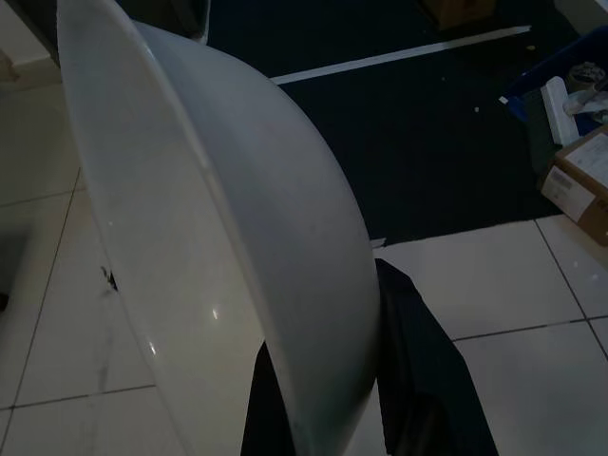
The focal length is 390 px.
farthest of point (440, 217) and point (127, 186): point (440, 217)
point (470, 19) vs the bowl located at (218, 257) closest: the bowl located at (218, 257)
camera range to point (318, 212): 7.0 cm
